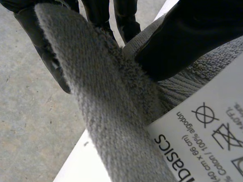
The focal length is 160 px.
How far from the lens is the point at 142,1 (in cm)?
67.3

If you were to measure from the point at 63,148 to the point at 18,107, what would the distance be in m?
0.174

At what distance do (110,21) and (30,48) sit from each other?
0.289 metres

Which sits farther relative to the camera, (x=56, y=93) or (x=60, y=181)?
(x=56, y=93)

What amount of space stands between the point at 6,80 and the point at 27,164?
23.6 cm

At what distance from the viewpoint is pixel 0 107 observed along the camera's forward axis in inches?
16.47

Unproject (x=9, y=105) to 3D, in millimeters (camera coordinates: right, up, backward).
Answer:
(-304, -40, -428)

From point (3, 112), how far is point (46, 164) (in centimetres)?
18.3

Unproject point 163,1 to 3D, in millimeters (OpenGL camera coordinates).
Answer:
(186, 397, -724)

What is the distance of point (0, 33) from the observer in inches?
17.21

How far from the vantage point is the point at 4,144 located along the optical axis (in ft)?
1.357

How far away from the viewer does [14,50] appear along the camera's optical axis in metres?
0.448

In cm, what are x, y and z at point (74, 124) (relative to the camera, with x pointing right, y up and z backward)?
(-14.5, -10.3, -49.7)

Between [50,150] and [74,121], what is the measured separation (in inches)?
4.22

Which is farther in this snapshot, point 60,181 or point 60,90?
point 60,90

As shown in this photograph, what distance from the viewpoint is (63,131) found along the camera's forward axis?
481mm

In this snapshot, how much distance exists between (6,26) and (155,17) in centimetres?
54.4

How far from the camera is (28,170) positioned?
1.410 ft

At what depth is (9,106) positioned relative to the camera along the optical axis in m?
0.427

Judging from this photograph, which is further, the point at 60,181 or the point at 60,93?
the point at 60,93

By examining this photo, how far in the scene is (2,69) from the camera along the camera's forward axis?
0.430 meters
